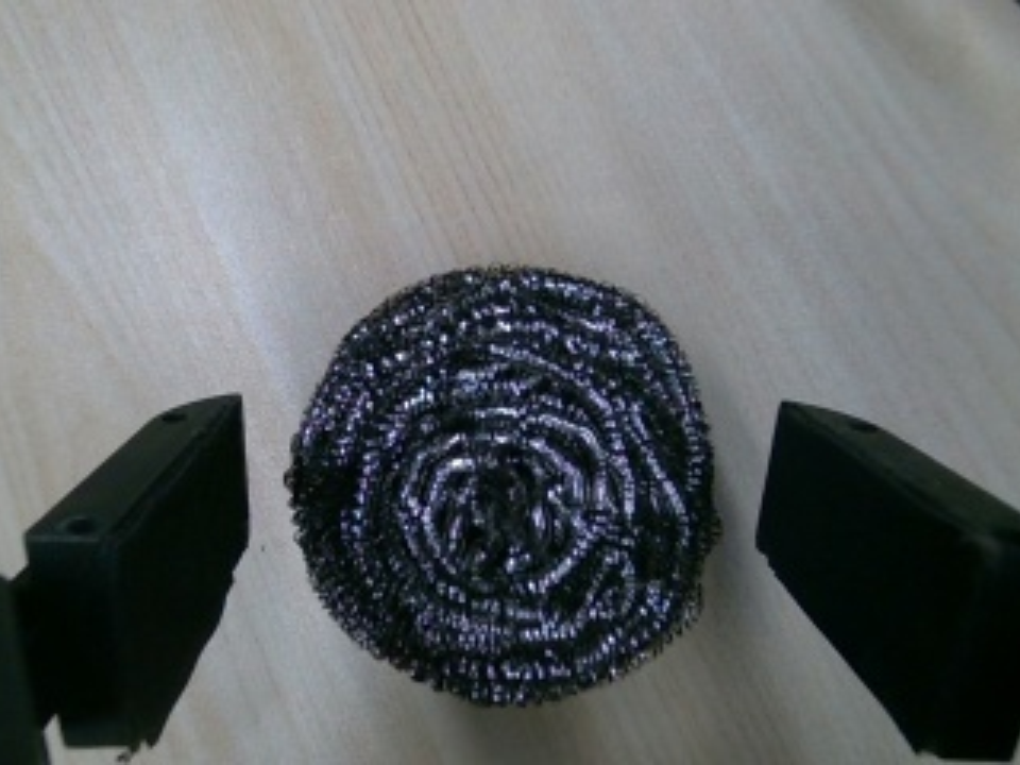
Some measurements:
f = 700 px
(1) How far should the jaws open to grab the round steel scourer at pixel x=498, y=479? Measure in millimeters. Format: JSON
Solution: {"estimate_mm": 54}
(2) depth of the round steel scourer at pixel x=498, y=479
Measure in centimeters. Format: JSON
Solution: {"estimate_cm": 8.4}
